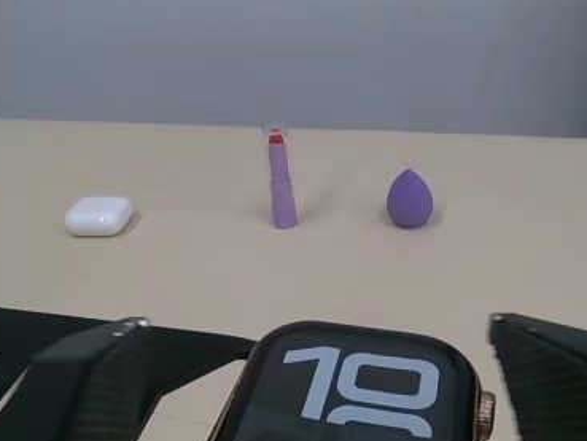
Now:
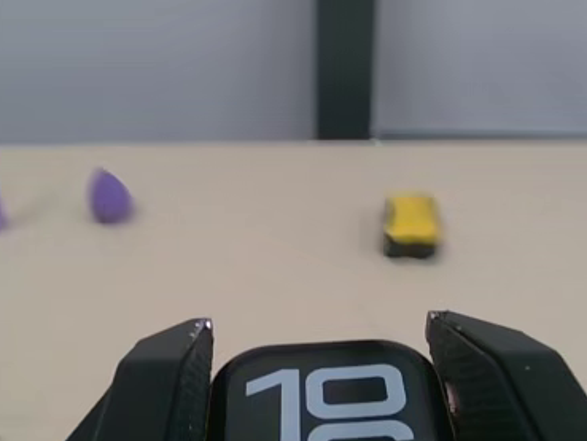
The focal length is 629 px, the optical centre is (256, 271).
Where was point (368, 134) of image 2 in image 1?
out of view
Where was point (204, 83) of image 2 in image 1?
[474, 64]
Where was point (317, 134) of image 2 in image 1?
out of view
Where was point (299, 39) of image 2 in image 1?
out of view
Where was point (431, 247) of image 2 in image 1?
out of view
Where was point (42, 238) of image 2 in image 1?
[336, 238]
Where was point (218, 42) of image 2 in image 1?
[497, 18]
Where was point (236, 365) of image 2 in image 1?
on the gripper
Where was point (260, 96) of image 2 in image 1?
[538, 79]
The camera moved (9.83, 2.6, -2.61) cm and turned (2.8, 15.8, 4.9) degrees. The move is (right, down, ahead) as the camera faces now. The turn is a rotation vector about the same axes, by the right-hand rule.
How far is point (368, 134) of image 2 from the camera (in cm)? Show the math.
In image 1: out of view, so can't triangulate
Depth by eye ~ 81.7 cm
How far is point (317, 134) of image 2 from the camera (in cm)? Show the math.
In image 1: out of view, so can't triangulate
Depth by eye ~ 82.9 cm
